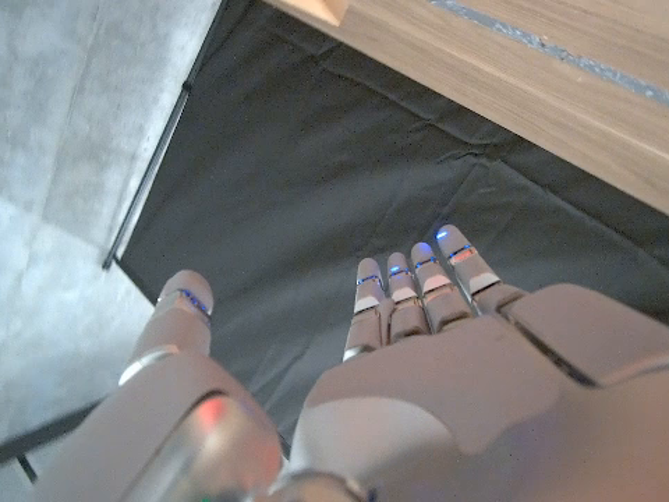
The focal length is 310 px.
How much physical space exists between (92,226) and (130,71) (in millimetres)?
398

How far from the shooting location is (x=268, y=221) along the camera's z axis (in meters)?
0.782

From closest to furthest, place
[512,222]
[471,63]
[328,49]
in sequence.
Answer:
1. [471,63]
2. [512,222]
3. [328,49]

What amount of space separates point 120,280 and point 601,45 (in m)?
1.251

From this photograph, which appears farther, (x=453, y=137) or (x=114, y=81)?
(x=114, y=81)

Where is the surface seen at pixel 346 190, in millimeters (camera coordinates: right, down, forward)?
(29, -123, 690)

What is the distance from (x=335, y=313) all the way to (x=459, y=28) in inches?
21.21

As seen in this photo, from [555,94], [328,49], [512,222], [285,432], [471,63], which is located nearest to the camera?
[555,94]

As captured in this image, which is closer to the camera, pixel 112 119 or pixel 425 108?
pixel 425 108

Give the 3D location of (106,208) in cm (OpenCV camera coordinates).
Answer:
(-62.1, -10.6, 91.4)

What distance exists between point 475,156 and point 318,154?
13.24 inches

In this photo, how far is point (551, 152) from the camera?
1.670 feet

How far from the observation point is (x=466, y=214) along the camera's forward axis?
0.588 meters

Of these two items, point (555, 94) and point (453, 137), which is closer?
point (555, 94)

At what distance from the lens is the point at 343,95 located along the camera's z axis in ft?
2.227

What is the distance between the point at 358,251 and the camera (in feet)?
2.250

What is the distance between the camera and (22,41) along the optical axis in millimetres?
643

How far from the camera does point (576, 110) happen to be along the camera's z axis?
356 millimetres

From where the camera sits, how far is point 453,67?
0.445 meters

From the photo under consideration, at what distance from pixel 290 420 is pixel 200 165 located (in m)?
0.655

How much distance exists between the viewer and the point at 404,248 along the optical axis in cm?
64.2

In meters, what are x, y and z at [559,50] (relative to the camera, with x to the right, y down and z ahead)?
(0.216, -0.176, 0.284)

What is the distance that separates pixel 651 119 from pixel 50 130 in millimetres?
1053
